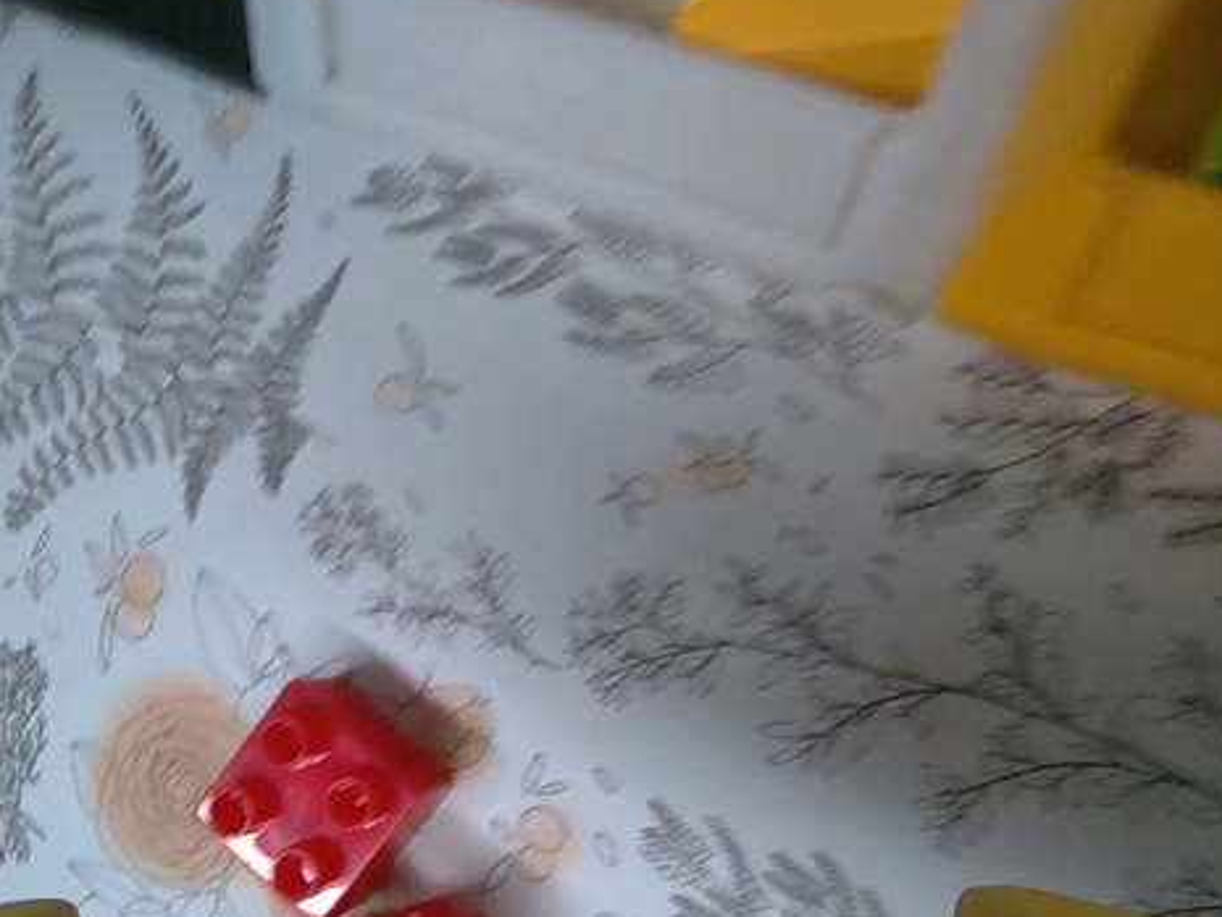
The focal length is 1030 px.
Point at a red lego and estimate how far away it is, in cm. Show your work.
Pixel: (321, 797)
Opposite edges: (255, 873), (390, 719)
Apparent span = √((390 − 255)² + (873 − 719)²) = 205 px
Physical span ≈ 3.6 cm
Depth = focal length × physical span ÷ apparent span = 1030 × 3.6 ÷ 205 = 18.1 cm
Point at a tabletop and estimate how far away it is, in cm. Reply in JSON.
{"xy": [3, 316], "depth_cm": 23.1}
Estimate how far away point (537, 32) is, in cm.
15.4
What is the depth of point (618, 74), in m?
0.151
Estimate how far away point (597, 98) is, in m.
0.155
